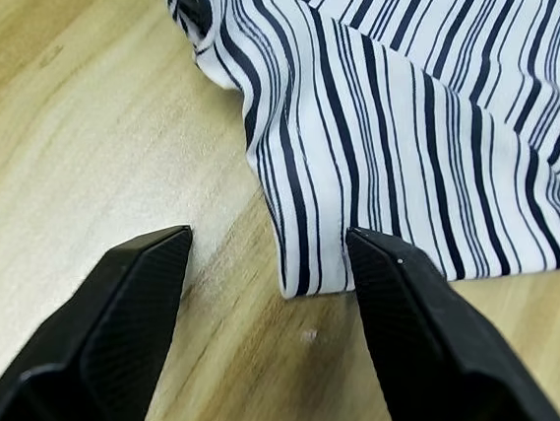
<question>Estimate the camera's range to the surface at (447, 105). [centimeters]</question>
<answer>approx. 12.3 centimeters</answer>
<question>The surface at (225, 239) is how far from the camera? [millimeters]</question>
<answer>approx. 103 millimeters</answer>
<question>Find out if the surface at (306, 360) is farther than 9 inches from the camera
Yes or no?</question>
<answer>no</answer>
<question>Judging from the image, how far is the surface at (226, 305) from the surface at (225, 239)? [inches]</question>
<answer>approx. 0.9 inches</answer>
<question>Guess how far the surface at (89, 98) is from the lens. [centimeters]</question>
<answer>approx. 10.6 centimeters</answer>
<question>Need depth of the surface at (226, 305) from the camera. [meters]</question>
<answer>approx. 0.099 meters</answer>
